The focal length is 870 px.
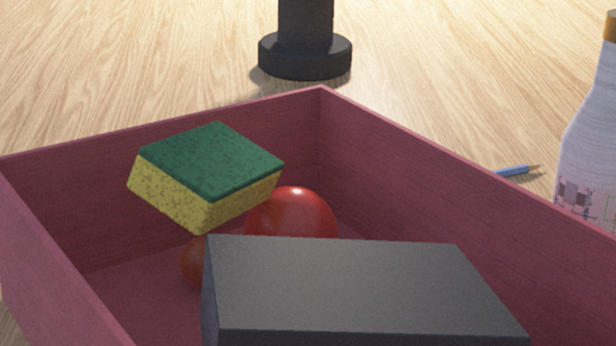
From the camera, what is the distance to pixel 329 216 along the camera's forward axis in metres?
0.669

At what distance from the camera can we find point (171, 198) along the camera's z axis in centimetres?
58.3

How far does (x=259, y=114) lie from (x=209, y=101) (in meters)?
0.323

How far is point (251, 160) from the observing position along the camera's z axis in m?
0.636

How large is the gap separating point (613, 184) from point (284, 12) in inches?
23.46

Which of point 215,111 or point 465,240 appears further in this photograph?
point 215,111

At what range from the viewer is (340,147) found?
2.479 ft

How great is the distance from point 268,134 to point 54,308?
274 millimetres

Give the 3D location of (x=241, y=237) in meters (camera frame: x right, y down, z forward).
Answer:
(-0.042, 0.040, 0.538)

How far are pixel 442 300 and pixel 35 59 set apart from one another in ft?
2.769

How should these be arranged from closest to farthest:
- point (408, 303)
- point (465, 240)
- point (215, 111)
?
point (408, 303), point (465, 240), point (215, 111)

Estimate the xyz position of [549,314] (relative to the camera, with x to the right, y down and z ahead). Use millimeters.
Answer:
(162, 95, 598)

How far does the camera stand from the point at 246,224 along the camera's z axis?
0.677 meters

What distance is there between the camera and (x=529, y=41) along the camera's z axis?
1.286 meters

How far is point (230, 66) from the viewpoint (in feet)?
3.798

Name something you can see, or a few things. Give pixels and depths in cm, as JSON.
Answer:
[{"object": "sponge", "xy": [204, 175], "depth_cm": 58.7}, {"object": "box", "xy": [353, 321], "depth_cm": 45.0}]

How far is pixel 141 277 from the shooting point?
691mm
